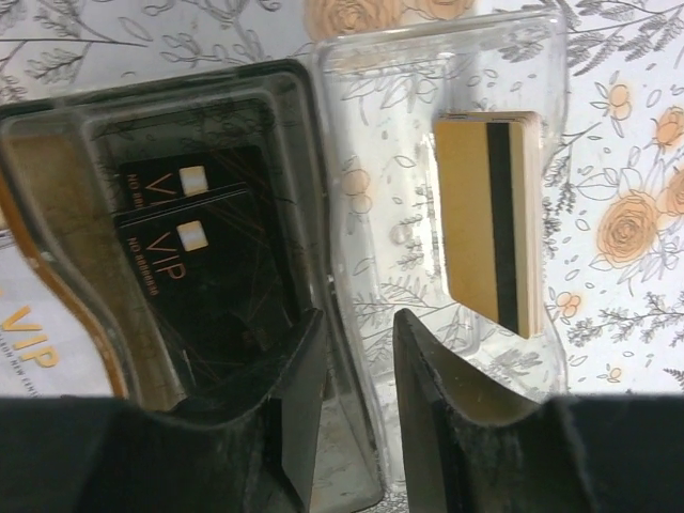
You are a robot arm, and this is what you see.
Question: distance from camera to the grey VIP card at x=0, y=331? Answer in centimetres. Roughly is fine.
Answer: The depth is 18 cm.

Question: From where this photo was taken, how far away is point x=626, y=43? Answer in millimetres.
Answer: It's roughly 212 mm from the lens.

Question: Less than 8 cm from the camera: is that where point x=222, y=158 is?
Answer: No.

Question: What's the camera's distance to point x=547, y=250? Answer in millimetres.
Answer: It's about 237 mm away.

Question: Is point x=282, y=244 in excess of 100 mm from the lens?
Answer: Yes.

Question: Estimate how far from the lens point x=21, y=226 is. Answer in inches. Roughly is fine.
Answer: 5 in from the camera.

